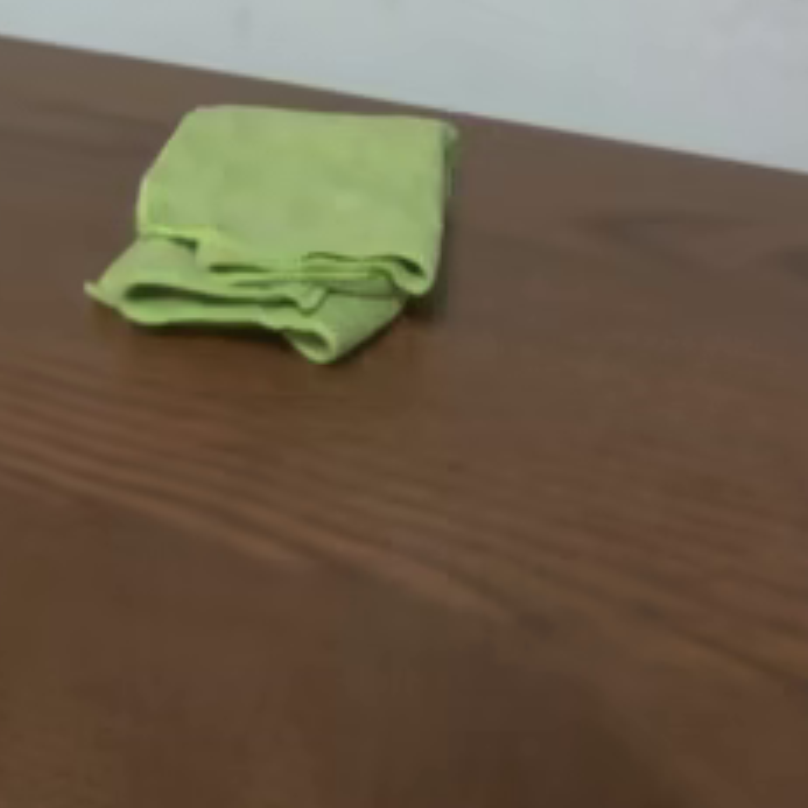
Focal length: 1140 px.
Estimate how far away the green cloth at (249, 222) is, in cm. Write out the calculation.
True span ≈ 11.6 cm
Opposite edges: (139, 207), (437, 250)
Apparent span = √((437 - 139)² + (250 - 207)²) = 301 px
Distance = focal length · true span / apparent span = 1140 · 11.6 / 301 = 43.9 cm
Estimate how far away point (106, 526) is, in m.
0.347
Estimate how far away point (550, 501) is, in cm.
36.8
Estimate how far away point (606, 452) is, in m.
0.391
